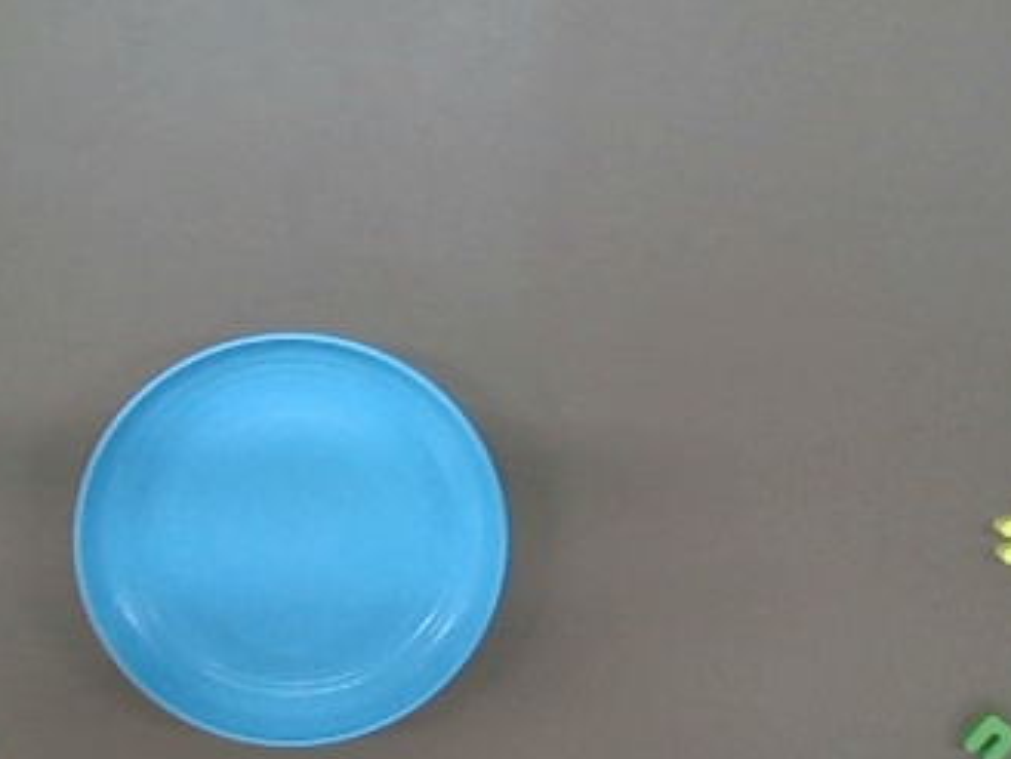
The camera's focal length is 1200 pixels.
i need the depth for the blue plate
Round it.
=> The blue plate lies at roughly 57cm from the camera.
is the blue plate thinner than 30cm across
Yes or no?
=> yes
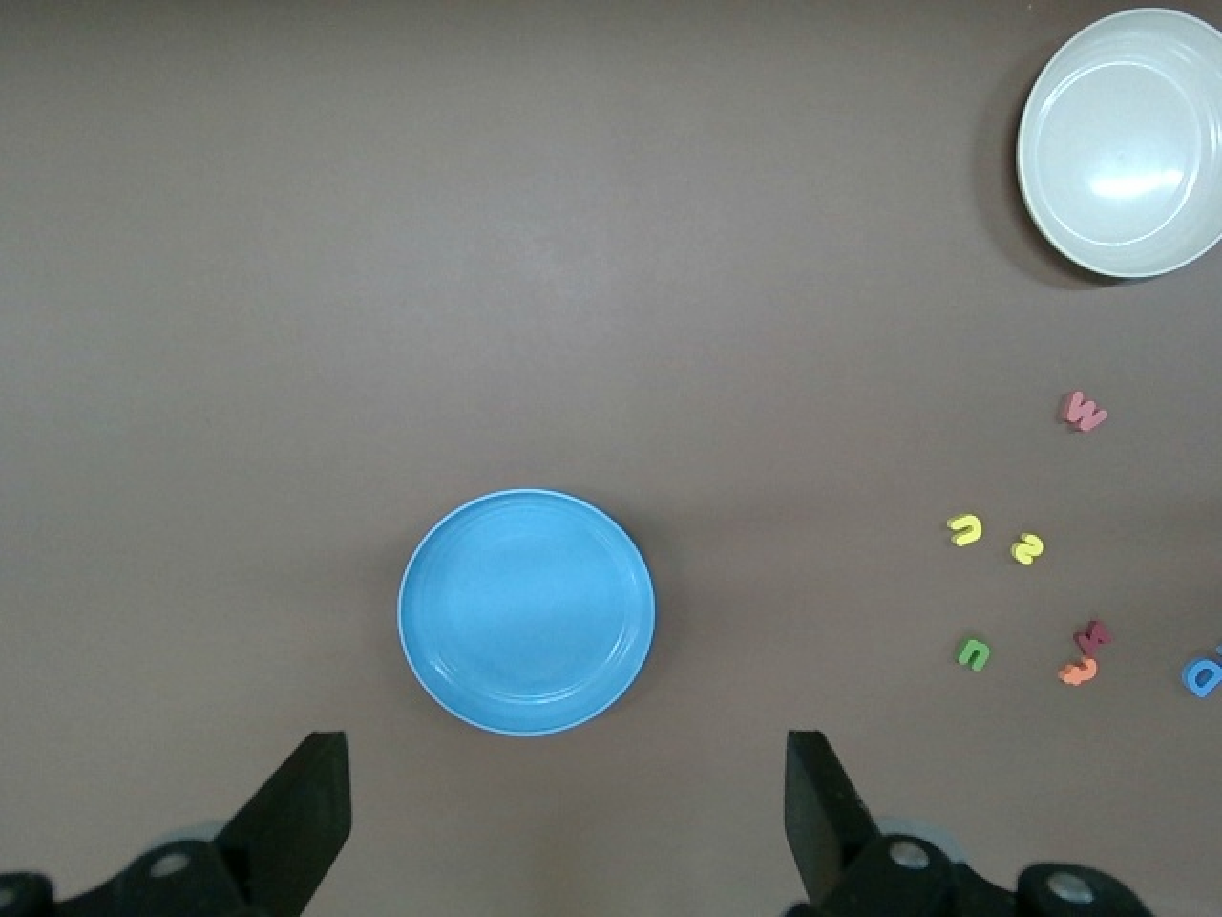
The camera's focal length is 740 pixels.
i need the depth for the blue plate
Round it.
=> The blue plate lies at roughly 59cm from the camera.
